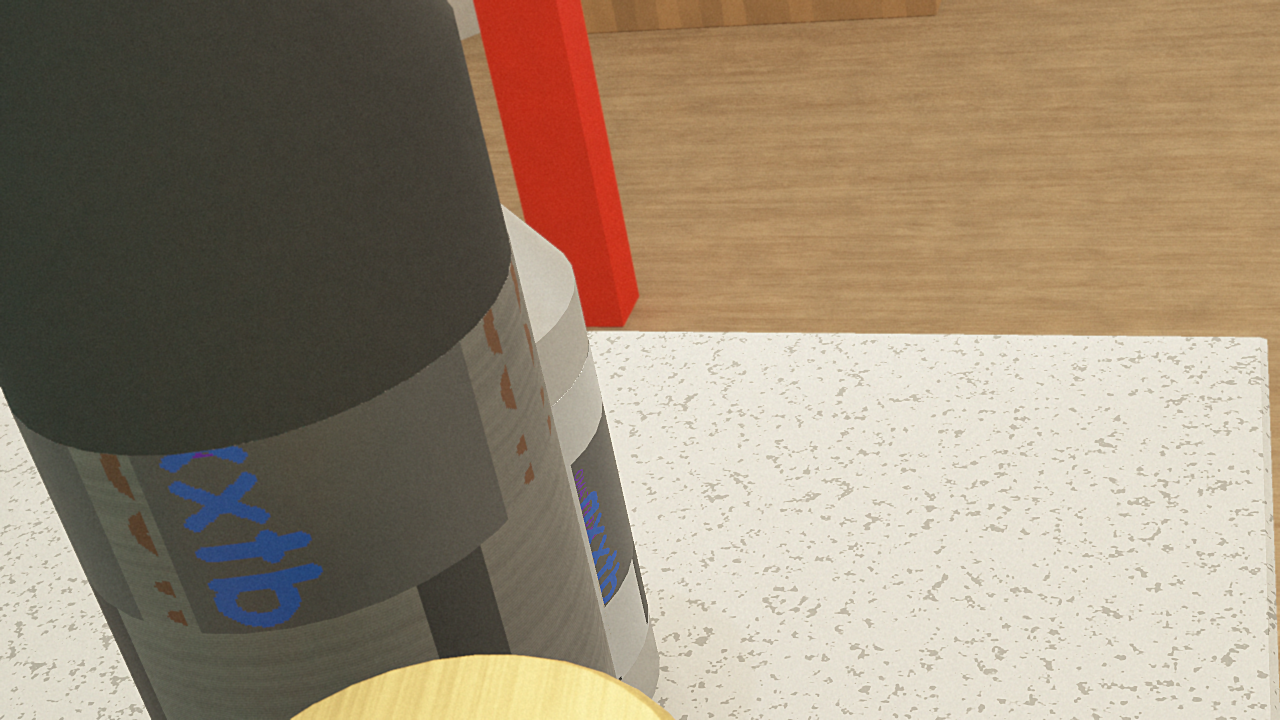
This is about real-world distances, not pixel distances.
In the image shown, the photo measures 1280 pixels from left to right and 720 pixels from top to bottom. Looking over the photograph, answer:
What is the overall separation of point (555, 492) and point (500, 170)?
2.399 meters

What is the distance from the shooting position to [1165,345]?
457mm

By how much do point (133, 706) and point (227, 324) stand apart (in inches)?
9.03

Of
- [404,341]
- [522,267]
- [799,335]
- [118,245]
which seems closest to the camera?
[118,245]

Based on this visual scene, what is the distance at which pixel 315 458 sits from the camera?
0.219 metres

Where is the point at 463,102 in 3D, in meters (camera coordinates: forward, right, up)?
(0.225, -0.024, 0.035)

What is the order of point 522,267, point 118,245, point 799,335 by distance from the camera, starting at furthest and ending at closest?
point 799,335, point 522,267, point 118,245

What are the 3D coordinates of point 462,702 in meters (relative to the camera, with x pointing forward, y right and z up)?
(0.181, -0.019, -0.037)

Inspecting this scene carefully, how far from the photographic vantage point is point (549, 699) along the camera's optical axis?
0.589ft

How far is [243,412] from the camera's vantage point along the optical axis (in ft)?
0.698

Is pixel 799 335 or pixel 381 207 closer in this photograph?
pixel 381 207

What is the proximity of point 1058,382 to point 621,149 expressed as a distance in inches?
86.42

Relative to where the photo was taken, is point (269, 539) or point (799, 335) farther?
point (799, 335)

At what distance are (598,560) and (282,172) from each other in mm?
163

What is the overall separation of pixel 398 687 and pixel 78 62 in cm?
8.1

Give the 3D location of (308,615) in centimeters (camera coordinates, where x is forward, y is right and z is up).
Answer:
(23.1, -4.6, -3.5)

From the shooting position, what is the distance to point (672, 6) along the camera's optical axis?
9.727ft

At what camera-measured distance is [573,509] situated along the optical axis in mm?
270

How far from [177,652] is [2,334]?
0.175ft

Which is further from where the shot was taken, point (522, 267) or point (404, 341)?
point (522, 267)

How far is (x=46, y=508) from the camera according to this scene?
0.484 m

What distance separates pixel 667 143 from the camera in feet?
8.549

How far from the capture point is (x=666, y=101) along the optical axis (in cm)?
273.9
